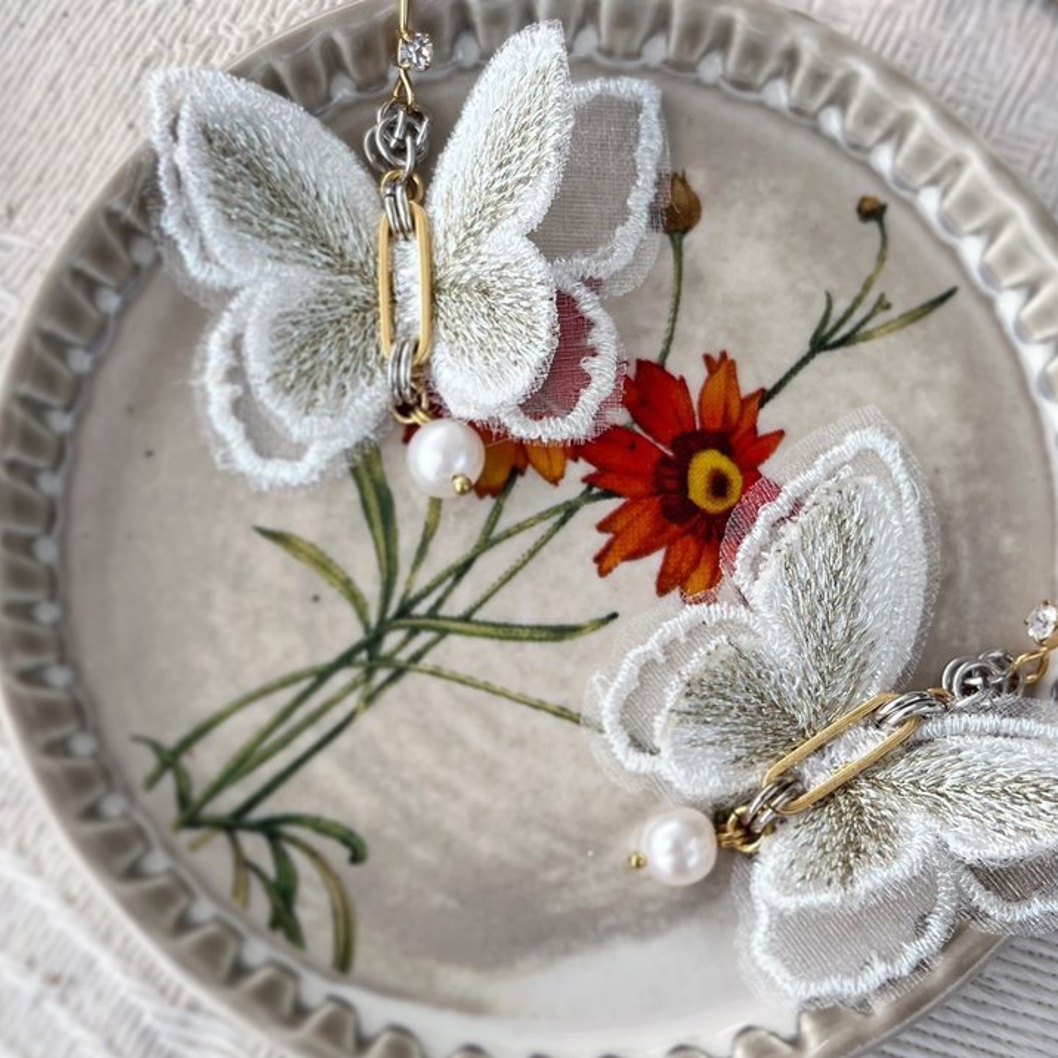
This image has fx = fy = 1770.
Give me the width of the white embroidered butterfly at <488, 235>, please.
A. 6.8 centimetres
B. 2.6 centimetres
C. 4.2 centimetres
C
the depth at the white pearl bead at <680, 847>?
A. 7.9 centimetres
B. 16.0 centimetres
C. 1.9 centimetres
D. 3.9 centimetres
B
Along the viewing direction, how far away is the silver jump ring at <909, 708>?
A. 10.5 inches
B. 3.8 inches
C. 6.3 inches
C
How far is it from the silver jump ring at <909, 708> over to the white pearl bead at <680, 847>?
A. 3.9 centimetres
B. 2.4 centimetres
B
